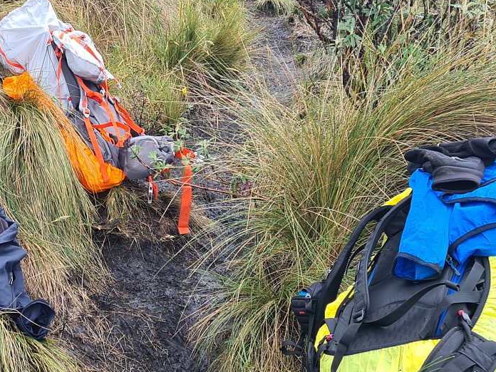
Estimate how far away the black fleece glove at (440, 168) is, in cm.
236.3
